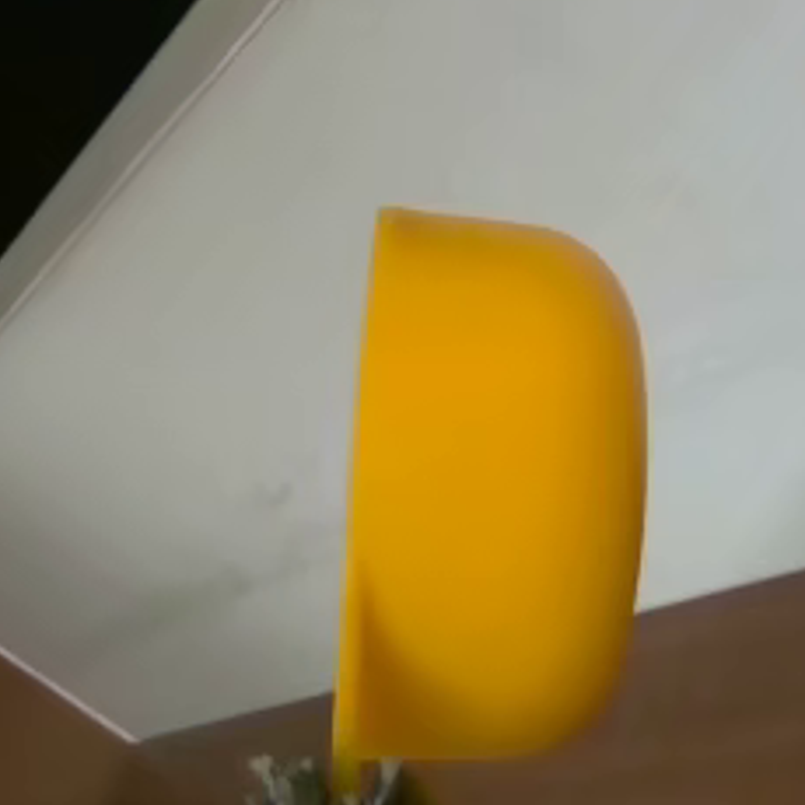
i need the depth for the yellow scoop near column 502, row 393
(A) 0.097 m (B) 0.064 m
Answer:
(A) 0.097 m
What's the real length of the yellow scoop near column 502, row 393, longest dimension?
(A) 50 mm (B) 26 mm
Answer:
(A) 50 mm
